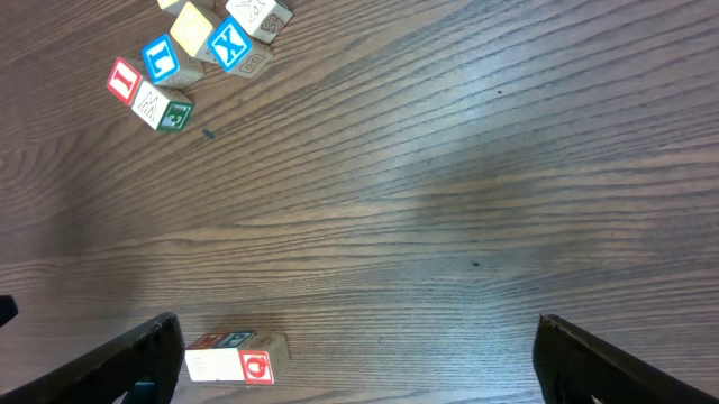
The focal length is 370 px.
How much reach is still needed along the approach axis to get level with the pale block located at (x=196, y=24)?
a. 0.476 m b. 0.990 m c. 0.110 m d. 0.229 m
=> d
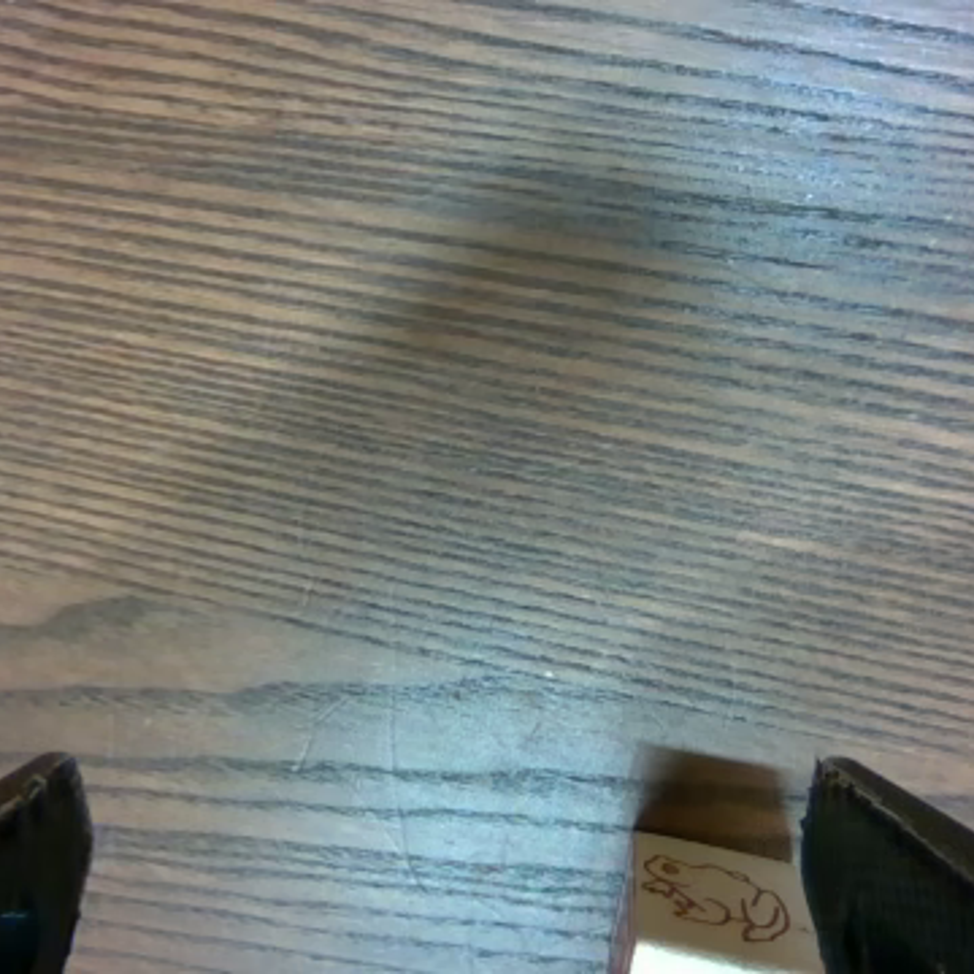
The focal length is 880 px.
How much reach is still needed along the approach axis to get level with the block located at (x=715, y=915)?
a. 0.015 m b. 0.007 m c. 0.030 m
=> c
